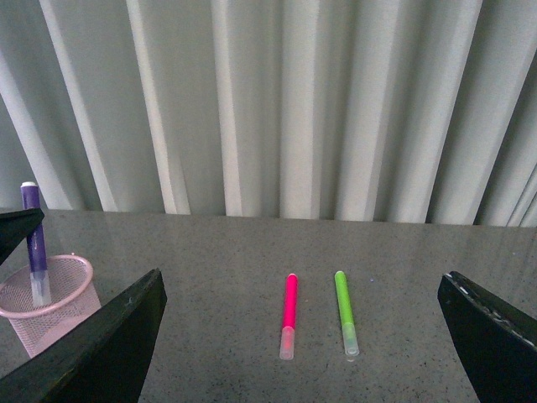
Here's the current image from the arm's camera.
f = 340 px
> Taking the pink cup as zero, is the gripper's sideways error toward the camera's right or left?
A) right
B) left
A
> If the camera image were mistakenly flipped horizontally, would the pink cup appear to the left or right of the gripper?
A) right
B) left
A
